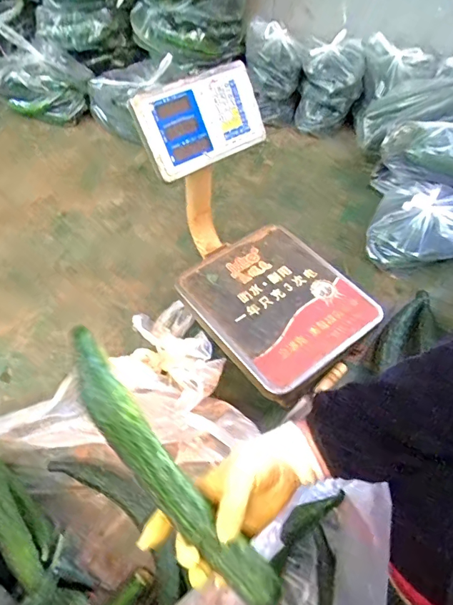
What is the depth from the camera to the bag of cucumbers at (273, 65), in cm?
126.5
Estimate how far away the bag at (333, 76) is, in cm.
125.4
